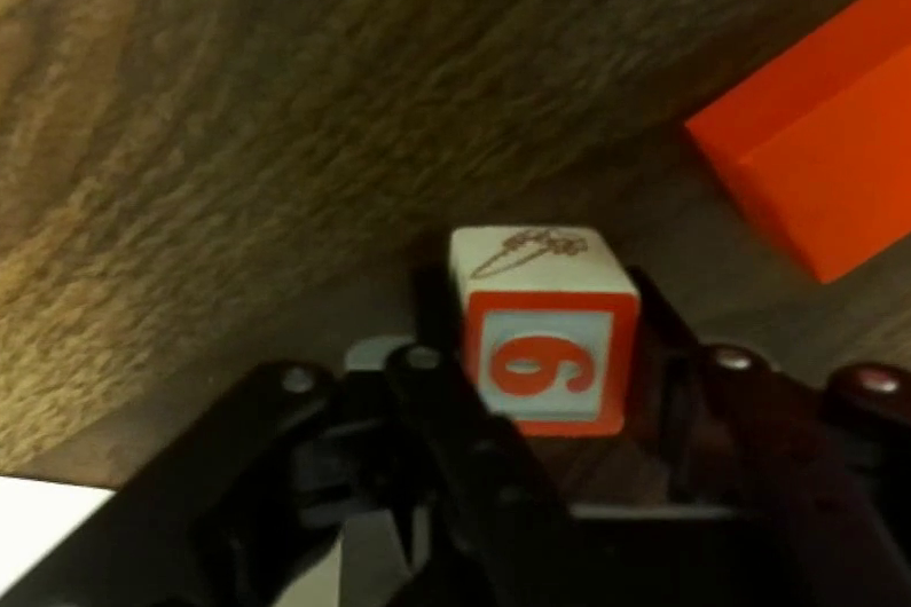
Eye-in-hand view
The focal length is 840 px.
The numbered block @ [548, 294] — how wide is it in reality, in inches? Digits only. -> 1
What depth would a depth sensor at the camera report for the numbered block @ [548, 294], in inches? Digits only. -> 6
